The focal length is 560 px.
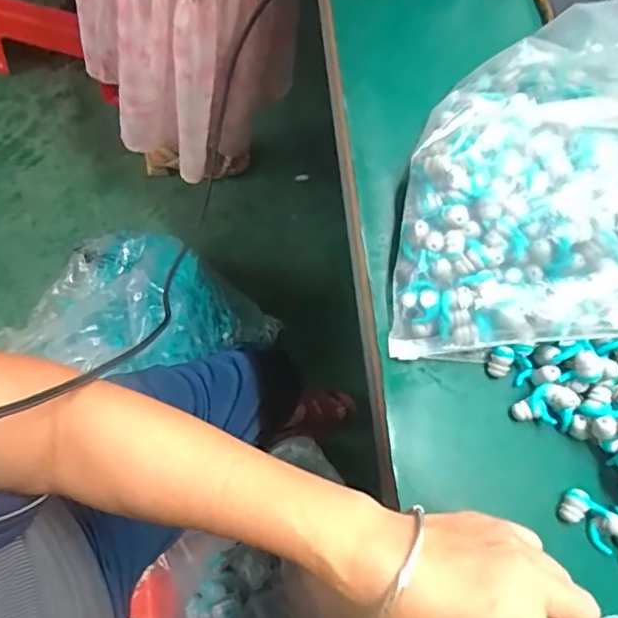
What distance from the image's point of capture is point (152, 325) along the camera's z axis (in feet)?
2.860

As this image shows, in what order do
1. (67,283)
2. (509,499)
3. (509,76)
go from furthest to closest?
(67,283) > (509,76) > (509,499)

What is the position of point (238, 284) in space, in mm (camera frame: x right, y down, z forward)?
(-142, -47, 1090)

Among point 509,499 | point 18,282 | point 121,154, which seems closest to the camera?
point 509,499

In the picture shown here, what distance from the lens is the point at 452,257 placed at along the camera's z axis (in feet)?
1.194

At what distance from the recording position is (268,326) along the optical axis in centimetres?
108.7

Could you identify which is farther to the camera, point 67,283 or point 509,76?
point 67,283

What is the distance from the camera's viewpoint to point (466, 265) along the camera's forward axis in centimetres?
35.7

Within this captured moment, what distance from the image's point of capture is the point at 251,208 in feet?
3.967

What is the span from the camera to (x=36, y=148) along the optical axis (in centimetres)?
119.9

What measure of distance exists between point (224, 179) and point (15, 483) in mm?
992

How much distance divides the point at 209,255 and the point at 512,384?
31.76 inches

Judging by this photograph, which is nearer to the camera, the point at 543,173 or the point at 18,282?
the point at 543,173

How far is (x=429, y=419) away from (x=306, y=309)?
754 mm

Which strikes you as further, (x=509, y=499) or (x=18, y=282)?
(x=18, y=282)

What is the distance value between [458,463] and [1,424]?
27.1cm

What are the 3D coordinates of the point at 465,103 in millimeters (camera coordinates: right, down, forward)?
(106, -144, 424)

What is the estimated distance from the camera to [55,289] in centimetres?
97.9

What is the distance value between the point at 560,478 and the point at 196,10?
1.973ft

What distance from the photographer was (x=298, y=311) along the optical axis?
3.664 feet

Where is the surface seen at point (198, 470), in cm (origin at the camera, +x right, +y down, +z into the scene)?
(-6.0, 8.7, 29.4)

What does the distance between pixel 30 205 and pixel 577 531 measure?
3.785ft

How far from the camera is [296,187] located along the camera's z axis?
124.9 cm
